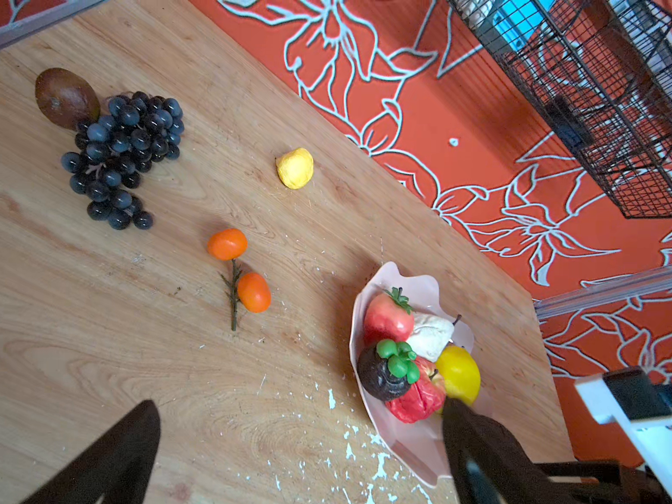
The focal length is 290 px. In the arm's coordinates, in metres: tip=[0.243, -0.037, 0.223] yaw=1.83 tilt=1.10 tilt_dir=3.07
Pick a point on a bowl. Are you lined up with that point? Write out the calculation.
Bowl: at (414, 442)
Spot straight below the gripper: (163, 427)
Offset right in the image ≈ 0.285 m
Offset up in the image ≈ -0.015 m
Image right, in the arm's axes = (cos(yaw), sin(yaw)) = (cos(1.83), sin(1.83)) = (-0.256, 0.967)
Image up, in the arm's axes = (-sin(yaw), cos(yaw)) = (-0.967, -0.256)
Move = offset right × image right + offset up × image up = 0.285 × (-0.256, 0.967) + (-0.015) × (-0.967, -0.256) = (-0.058, 0.279) m
New position = tip + move = (0.243, -0.037) + (-0.058, 0.279) = (0.185, 0.242) m
Distance to move = √((-0.058)² + 0.279²) = 0.285 m
Lined up (within 0.02 m)? 0.285 ≥ 0.02, so no
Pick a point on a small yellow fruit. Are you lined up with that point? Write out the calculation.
Small yellow fruit: at (294, 164)
Spot straight below the gripper: (163, 427)
Offset right in the image ≈ 0.102 m
Offset up in the image ≈ 0.306 m
Image right, in the arm's axes = (cos(yaw), sin(yaw)) = (cos(1.83), sin(1.83)) = (-0.256, 0.967)
Image up, in the arm's axes = (-sin(yaw), cos(yaw)) = (-0.967, -0.256)
Move = offset right × image right + offset up × image up = 0.102 × (-0.256, 0.967) + 0.306 × (-0.967, -0.256) = (-0.322, 0.020) m
New position = tip + move = (0.243, -0.037) + (-0.322, 0.020) = (-0.079, -0.017) m
Distance to move = √((-0.322)² + 0.020²) = 0.323 m
Lined up (within 0.02 m)? 0.323 ≥ 0.02, so no
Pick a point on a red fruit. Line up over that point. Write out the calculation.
Red fruit: at (420, 402)
Spot straight below the gripper: (163, 427)
Offset right in the image ≈ 0.263 m
Offset up in the image ≈ 0.022 m
Image right, in the arm's axes = (cos(yaw), sin(yaw)) = (cos(1.83), sin(1.83)) = (-0.256, 0.967)
Image up, in the arm's axes = (-sin(yaw), cos(yaw)) = (-0.967, -0.256)
Move = offset right × image right + offset up × image up = 0.263 × (-0.256, 0.967) + 0.022 × (-0.967, -0.256) = (-0.089, 0.249) m
New position = tip + move = (0.243, -0.037) + (-0.089, 0.249) = (0.154, 0.212) m
Distance to move = √((-0.089)² + 0.249²) = 0.264 m
Lined up to begin with (within 0.02 m)? 0.264 ≥ 0.02, so no
